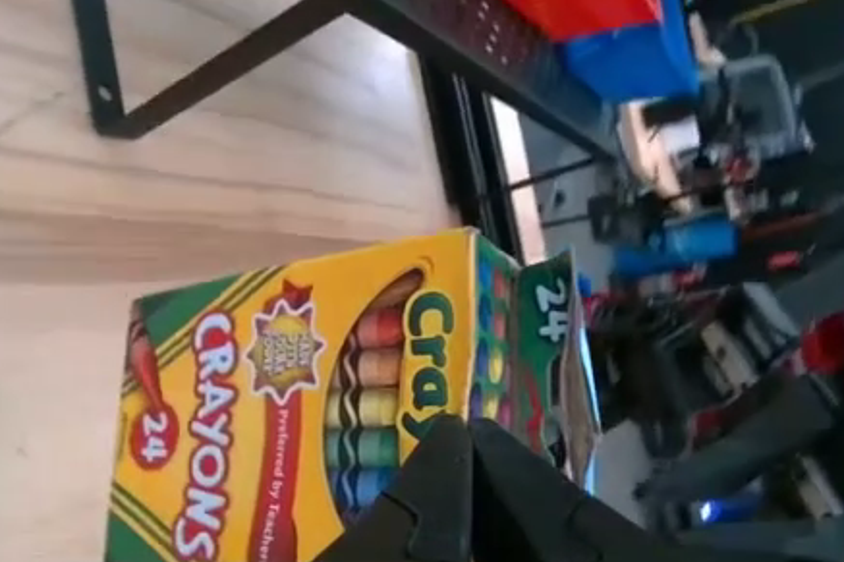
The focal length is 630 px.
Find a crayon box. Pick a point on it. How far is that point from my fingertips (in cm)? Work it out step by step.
Where the fingertips would meet: at (468, 451), depth ≈ 11.0 cm
Crayon box: at (300, 362), depth ≈ 13.2 cm
Ahead = object depth − fingertip depth = 13.2 − 11.0 = 2.2 cm
Right of the fingertips ≈ -3.3 cm
Down from the fingertips ≈ -1.5 cm
Distance = √(ahead² + right² + down²) = √(2.2² + (-3.3)² + (-1.5)²) = 4.2 cm
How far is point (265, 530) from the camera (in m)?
0.126
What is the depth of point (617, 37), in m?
0.338
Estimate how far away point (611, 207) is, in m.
1.780
